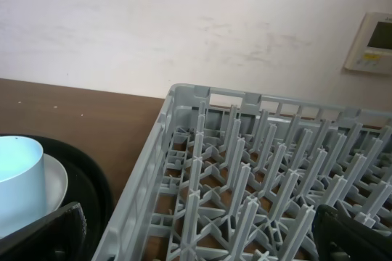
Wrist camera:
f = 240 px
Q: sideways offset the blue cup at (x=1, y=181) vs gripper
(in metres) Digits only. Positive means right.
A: -0.170
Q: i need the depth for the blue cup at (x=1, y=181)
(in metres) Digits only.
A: 0.204
